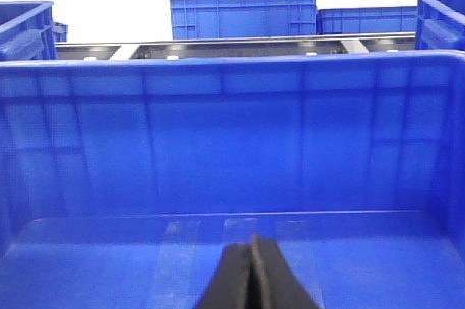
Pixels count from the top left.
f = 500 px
Is 600mm more than the distance from the fingertips to the blue box at (89, 186)?

yes

